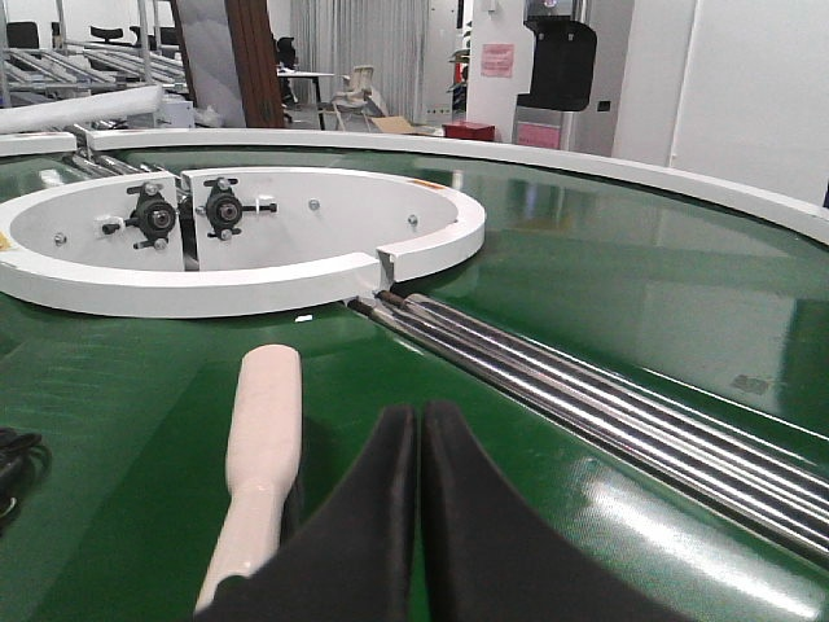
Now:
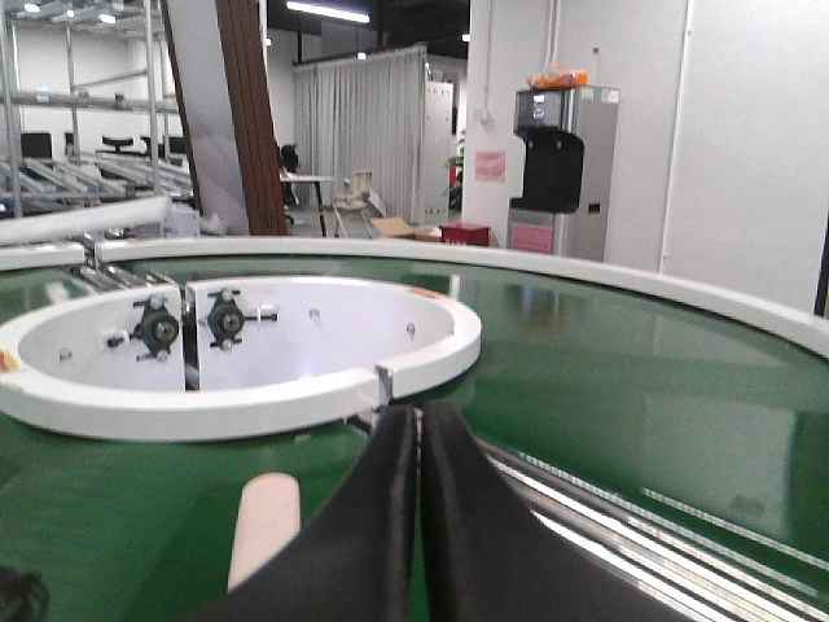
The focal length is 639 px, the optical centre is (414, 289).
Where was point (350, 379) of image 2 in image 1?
[350, 262]
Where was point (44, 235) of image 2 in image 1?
[34, 124]
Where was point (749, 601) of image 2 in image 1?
[745, 468]
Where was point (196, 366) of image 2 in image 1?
[195, 256]
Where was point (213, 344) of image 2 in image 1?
[211, 234]
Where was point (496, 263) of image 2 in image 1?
[501, 157]
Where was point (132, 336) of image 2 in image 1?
[128, 223]
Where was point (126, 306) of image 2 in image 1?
[120, 192]
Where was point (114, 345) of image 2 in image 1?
[110, 231]
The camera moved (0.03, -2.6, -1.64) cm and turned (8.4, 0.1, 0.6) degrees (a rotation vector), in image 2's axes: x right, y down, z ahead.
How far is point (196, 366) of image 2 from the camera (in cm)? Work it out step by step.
Same point in image 1: (195, 256)
Lens distortion: small
With the camera's turn undone = (195, 256) rotated by (-8.4, -0.1, -0.6) degrees = (193, 352)
Shift in y = 352 - 366 = -14 px
Pixels from centre = 352 - 289 = 63 px
Depth = (focal length · move down - pixels from centre · move ahead) / shift = (639 · (-2.6) - 63 · (-1.64)) / (-14) = (-1661.4 - (-103.32)) / (-14) = -1558.08 / (-14) = 111.3 cm
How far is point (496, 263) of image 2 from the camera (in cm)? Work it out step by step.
Same point in image 1: (501, 157)
Lens distortion: small
With the camera's turn undone = (501, 157) rotated by (-8.4, -0.1, -0.6) degrees = (497, 252)
Shift in y = 252 - 263 = -11 px
Pixels from centre = 252 - 289 = -37 px
Depth = (focal length · move down - pixels from centre · move ahead) / shift = (639 · (-2.6) - (-37) · (-1.64)) / (-11) = (-1661.4 - 60.68) / (-11) = -1722.08 / (-11) = 156.6 cm
